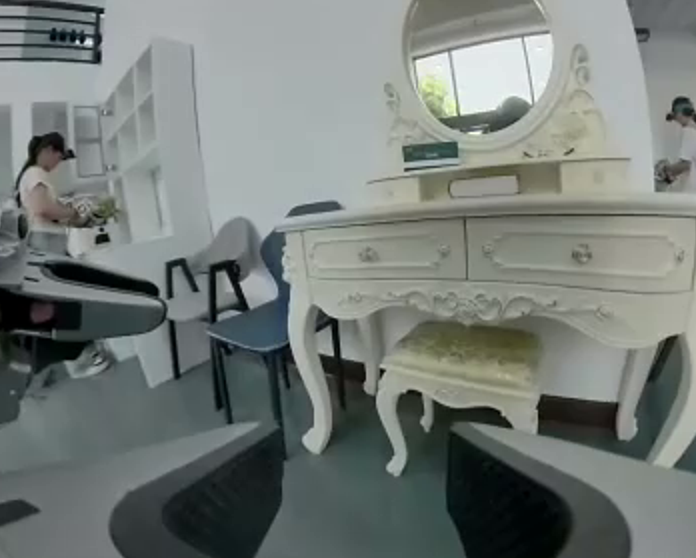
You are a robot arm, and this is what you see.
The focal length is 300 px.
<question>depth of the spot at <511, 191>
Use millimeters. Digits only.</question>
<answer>570</answer>
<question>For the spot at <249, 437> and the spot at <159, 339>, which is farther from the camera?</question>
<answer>spot at <159, 339></answer>
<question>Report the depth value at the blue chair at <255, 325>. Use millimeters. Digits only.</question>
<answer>997</answer>
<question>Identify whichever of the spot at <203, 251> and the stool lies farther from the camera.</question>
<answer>spot at <203, 251></answer>
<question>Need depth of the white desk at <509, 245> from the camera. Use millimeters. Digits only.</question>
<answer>476</answer>
